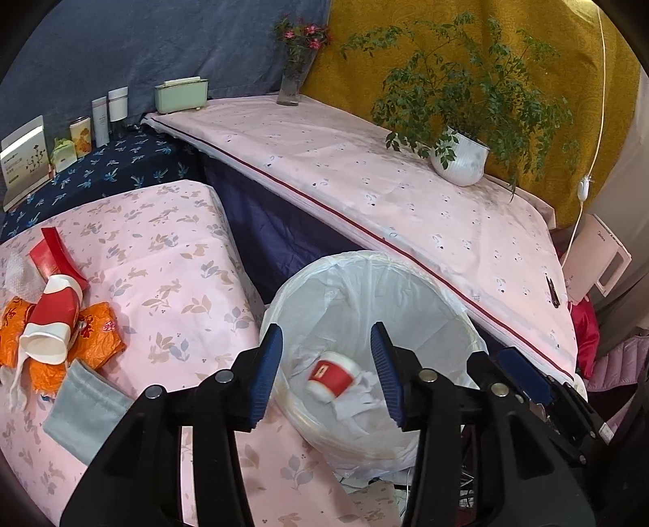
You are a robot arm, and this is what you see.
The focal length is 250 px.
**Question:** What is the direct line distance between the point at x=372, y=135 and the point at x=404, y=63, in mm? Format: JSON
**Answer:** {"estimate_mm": 341}

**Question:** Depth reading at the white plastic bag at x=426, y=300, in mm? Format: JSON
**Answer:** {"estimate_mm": 327}

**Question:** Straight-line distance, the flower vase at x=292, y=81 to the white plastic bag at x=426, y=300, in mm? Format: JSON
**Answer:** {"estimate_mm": 1017}

